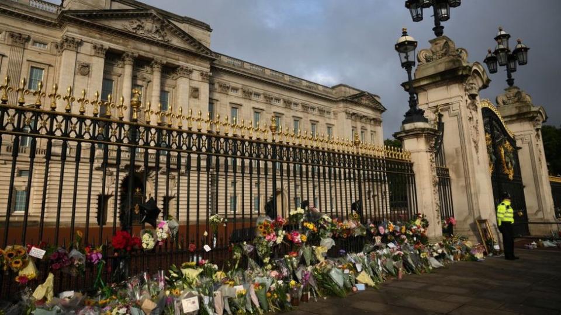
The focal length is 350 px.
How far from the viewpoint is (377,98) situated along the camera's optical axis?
53.9m

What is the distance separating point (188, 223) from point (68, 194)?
1898 cm

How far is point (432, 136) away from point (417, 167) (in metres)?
0.89

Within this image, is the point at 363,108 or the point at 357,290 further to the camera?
the point at 363,108

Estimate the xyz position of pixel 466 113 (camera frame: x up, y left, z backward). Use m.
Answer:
(1.22, -5.15, -9.57)

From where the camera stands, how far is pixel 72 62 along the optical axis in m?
25.1

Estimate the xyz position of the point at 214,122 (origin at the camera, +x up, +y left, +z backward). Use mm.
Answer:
(599, 1114, -5848)

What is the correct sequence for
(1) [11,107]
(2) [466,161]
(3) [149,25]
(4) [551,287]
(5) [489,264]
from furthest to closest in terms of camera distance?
(3) [149,25] > (2) [466,161] > (5) [489,264] > (4) [551,287] > (1) [11,107]

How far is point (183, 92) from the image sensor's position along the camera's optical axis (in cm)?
3030

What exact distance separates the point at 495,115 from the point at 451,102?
3503mm

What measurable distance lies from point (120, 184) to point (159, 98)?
8.11 m

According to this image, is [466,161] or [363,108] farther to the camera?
[363,108]

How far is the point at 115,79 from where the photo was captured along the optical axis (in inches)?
1113

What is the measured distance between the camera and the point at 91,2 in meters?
27.0

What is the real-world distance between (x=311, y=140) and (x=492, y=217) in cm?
591

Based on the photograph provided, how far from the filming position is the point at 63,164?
14.5 ft

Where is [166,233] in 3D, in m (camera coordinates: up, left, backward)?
(-1.04, 1.56, -4.71)

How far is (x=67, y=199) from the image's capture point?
2036cm

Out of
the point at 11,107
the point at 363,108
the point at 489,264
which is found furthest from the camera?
the point at 363,108

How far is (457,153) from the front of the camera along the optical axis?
9547 mm

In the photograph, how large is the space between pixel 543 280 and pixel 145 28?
102 feet

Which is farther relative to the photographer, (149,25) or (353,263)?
(149,25)

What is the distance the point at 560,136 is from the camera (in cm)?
3794
